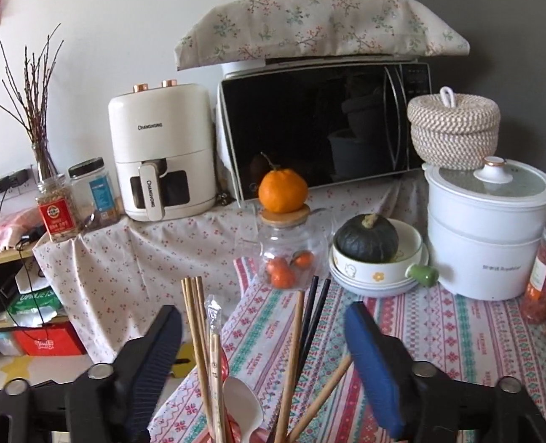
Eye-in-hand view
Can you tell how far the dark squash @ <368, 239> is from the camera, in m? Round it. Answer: 0.47 metres
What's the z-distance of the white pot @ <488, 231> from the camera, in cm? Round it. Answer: 36 centimetres
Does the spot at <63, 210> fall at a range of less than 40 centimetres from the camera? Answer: nope
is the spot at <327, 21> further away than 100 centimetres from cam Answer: nope
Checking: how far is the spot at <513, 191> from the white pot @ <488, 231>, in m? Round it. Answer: 0.08 metres
